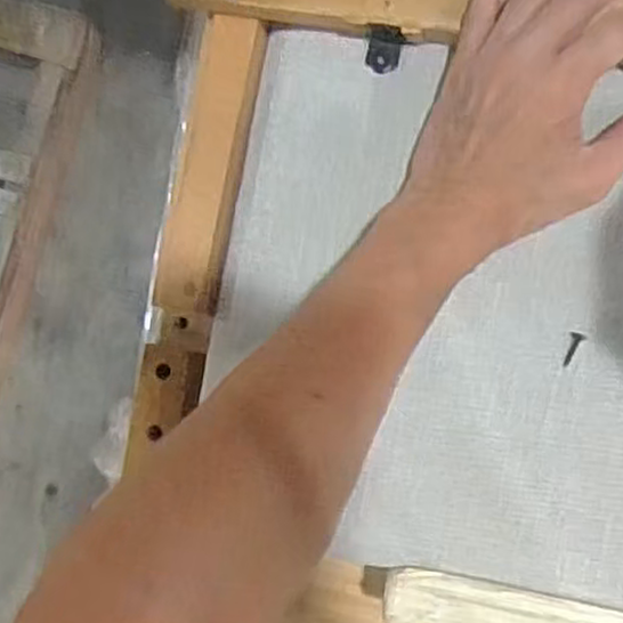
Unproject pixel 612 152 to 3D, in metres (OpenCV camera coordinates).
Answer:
(0.146, -0.078, 0.391)

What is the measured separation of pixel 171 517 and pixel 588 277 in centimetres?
25.7

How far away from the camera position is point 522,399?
1.369 ft

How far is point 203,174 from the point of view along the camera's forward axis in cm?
45.6

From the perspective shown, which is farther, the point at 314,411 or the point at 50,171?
the point at 50,171

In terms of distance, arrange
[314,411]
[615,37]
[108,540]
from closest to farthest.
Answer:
[108,540]
[314,411]
[615,37]

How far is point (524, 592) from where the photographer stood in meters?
0.414

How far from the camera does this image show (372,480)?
428mm

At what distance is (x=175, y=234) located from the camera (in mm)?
461

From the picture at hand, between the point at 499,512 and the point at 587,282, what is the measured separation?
0.127 metres

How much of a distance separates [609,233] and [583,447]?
0.364 feet

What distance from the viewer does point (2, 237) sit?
48.63 inches

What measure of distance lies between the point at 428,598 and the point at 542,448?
9.8cm

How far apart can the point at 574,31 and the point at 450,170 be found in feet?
0.283

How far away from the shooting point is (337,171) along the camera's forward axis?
0.446 metres

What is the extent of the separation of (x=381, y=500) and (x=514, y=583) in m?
0.080

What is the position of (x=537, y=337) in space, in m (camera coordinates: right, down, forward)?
(0.117, 0.013, 0.417)

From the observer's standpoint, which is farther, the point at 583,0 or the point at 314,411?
the point at 583,0

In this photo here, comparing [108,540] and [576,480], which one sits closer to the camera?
[108,540]

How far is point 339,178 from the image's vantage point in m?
0.446

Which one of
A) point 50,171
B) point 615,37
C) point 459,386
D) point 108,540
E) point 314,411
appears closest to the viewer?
point 108,540

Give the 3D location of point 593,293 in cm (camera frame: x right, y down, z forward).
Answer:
(14.5, -0.9, 41.2)

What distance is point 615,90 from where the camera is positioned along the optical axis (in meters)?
0.418
